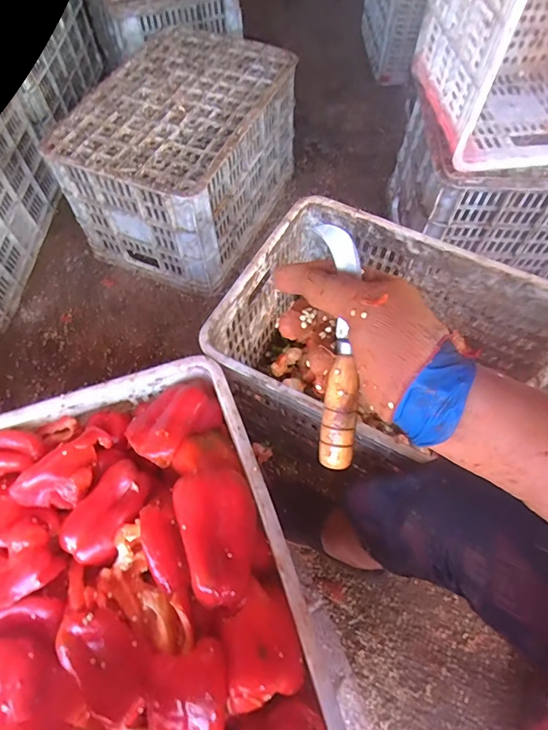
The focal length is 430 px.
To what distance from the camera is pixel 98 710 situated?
1.320 feet

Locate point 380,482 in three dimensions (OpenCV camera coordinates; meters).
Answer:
(0.118, 0.130, 0.476)

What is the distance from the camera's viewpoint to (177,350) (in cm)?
93.6

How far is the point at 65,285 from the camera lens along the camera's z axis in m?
1.003

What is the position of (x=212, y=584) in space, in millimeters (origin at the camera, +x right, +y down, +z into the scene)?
(-63, 226, 444)

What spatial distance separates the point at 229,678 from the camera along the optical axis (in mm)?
402

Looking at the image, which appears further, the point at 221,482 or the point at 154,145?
the point at 154,145

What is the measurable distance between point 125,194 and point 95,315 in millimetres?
294

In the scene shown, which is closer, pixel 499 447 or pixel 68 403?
pixel 499 447

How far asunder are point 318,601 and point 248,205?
814 mm

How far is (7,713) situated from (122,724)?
0.355ft

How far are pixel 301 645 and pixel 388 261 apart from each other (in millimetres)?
593

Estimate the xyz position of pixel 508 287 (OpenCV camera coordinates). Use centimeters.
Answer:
(37.0, -12.3, 67.9)

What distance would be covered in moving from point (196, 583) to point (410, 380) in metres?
0.322

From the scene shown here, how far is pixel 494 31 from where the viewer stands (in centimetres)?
57.4

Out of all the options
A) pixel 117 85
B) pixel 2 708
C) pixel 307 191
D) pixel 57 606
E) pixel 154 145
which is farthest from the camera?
pixel 307 191

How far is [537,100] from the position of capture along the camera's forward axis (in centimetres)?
84.4

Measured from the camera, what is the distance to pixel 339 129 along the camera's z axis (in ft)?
4.101

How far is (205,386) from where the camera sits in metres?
0.620

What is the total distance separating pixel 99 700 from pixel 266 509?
233mm

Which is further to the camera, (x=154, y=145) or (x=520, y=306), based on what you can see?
(x=154, y=145)

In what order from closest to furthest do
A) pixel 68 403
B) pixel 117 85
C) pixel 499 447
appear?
pixel 499 447, pixel 68 403, pixel 117 85

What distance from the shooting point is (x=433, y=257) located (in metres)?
0.703
